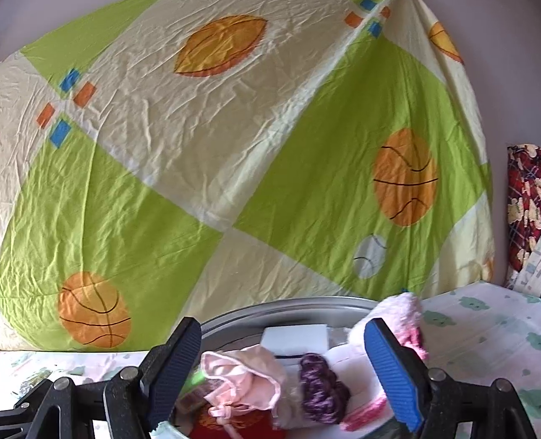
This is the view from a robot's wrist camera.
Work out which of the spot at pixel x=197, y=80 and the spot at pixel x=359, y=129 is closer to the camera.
the spot at pixel x=197, y=80

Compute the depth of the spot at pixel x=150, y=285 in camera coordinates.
34.0 cm

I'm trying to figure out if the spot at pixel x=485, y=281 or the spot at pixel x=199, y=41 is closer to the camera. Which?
the spot at pixel x=199, y=41

